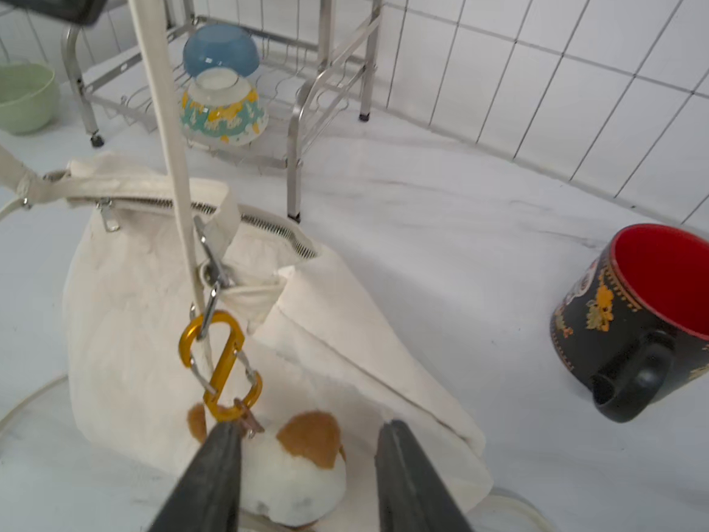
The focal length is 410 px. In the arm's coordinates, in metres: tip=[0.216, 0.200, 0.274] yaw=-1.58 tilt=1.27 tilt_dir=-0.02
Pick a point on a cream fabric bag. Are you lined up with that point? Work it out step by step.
Cream fabric bag: pixel (144, 400)
Where the gripper would land if it went straight down: below the image
Gap right in the image ≈ -0.095 m
Gap up in the image ≈ 0.069 m
Image right, in the arm's axes = (cos(yaw), sin(yaw)) = (cos(-1.58), sin(-1.58)) = (-0.009, -1.000)
Image up, in the arm's axes = (-sin(yaw), cos(yaw)) = (1.000, -0.009)
Move = gap right · image right + gap up · image up = -0.095 · (-0.009, -1.000) + 0.069 · (1.000, -0.009) = (0.070, 0.094) m
New position = tip + move = (0.216, 0.200) + (0.070, 0.094) = (0.286, 0.294) m
Length of the move = √(0.070² + 0.094²) = 0.117 m
Lined up (within 0.02 m)? 0.117 ≥ 0.02, so no
